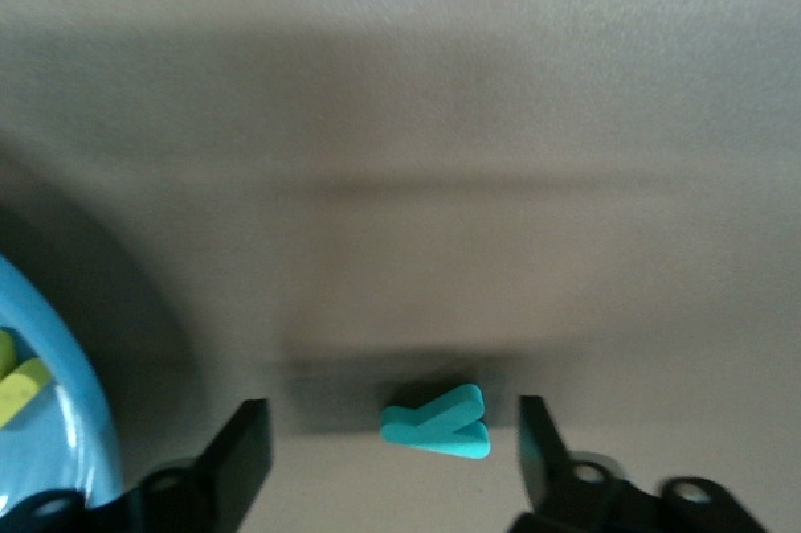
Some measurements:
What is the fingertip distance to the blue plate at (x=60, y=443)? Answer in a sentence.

It's 10.2 centimeters.

